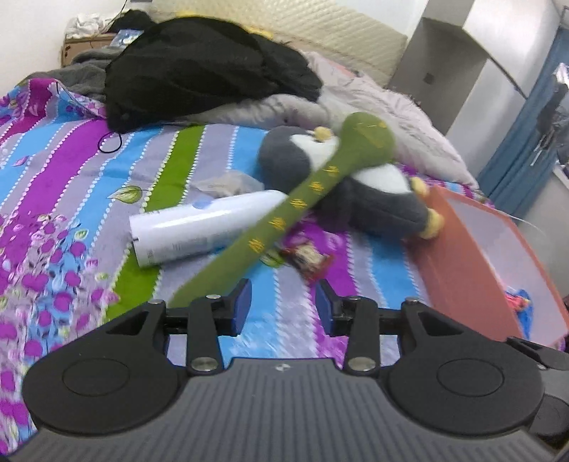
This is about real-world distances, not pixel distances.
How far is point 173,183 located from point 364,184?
0.958 ft

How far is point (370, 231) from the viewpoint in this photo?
1.368 ft

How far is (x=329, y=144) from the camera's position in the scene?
0.397 meters

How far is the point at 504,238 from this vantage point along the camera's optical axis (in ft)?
1.628

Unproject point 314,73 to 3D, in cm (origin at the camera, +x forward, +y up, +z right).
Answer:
(86.0, 54.9, 11.5)

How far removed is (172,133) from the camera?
453 mm

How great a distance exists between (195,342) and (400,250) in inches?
17.39

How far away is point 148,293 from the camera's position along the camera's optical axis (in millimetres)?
254

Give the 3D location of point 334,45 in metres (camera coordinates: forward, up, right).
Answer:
(1.555, 1.262, 0.358)

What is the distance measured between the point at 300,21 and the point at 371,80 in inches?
29.18

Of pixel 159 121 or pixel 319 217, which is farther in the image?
pixel 159 121

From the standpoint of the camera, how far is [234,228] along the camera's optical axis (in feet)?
1.010

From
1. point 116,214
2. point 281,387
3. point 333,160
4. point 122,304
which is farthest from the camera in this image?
point 333,160

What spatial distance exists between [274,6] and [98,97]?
58.07 inches

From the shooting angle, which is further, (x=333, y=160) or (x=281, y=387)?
(x=333, y=160)

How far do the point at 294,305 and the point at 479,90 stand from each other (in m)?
2.155

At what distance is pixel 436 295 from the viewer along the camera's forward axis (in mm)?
370

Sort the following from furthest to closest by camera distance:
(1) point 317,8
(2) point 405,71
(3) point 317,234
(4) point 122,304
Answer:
1. (2) point 405,71
2. (1) point 317,8
3. (3) point 317,234
4. (4) point 122,304

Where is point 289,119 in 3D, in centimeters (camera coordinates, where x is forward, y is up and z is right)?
(56.0, 23.1, 1.4)

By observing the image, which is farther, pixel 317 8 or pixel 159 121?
pixel 317 8

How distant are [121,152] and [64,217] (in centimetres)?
16.9

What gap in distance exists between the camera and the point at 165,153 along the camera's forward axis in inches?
16.58

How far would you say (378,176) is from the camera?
0.398 m
